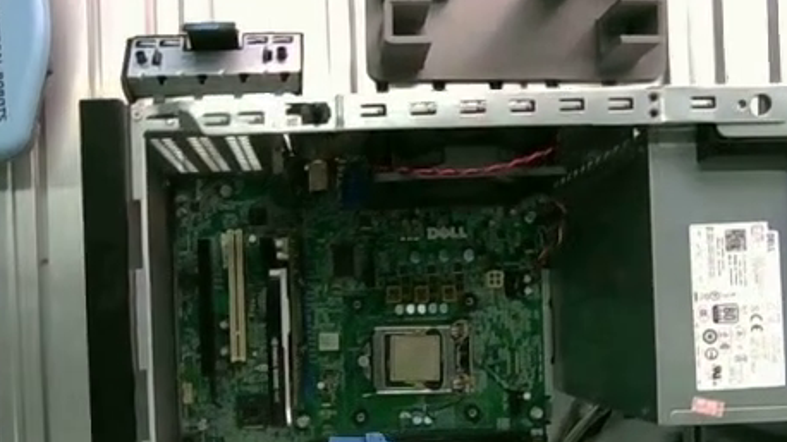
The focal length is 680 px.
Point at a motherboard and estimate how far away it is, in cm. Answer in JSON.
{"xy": [335, 317], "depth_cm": 45.1}
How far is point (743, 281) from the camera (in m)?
0.315
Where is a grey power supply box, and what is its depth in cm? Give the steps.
Location: (688, 300)
Edge pixels: (687, 129), (687, 423)
Apparent size = 423 - 129 = 294 px
True size ≈ 13.7 cm
Distance = focal length · true size / apparent size = 680 · 13.7 / 294 = 31.7 cm
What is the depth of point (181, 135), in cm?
30.8
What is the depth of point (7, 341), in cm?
46.5
